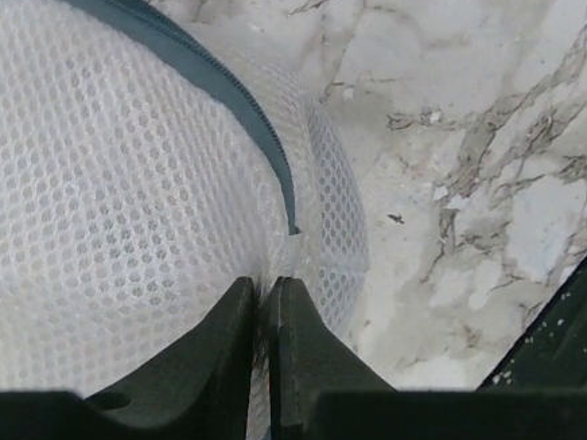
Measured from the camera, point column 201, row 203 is 0.149 meters away.
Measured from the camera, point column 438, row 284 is 0.294 meters away.
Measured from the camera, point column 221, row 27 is 0.270 meters away.
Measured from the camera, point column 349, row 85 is 0.281 meters away.
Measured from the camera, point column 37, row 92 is 0.151 meters away.
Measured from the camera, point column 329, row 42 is 0.279 meters away.
